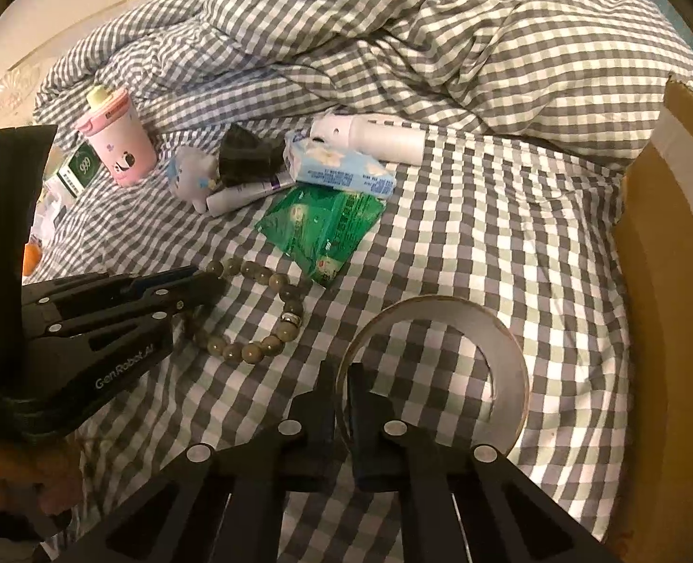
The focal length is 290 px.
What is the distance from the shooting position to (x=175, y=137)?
348 mm

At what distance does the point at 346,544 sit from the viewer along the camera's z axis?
3.75 inches

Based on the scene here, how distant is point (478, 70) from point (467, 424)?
0.288 metres

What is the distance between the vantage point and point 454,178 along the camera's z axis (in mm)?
219

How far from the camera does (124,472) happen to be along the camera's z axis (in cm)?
11.4

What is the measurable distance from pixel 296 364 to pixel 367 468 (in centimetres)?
9.1

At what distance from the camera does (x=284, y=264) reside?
19.1cm

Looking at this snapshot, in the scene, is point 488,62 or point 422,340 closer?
point 422,340

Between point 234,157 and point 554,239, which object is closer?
point 554,239

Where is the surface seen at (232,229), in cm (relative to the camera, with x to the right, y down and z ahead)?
(-9.0, -4.2, 21.8)

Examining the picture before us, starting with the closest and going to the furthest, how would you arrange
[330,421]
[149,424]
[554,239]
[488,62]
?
[330,421] < [149,424] < [554,239] < [488,62]

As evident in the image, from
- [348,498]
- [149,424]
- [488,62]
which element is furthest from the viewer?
[488,62]

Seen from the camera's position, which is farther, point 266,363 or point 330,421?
point 266,363

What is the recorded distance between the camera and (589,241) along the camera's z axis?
0.531ft

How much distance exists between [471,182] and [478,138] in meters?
0.074

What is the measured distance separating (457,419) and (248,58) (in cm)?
39.6

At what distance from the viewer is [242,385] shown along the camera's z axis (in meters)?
0.146

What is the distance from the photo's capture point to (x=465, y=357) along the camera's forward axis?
0.456ft

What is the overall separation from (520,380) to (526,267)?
8.2 centimetres

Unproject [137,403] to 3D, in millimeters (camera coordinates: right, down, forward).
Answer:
(-140, 80, 146)

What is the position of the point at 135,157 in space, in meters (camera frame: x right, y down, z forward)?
(-0.298, -0.182, 0.310)

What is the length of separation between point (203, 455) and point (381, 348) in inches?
4.15

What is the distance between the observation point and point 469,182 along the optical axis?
213 mm
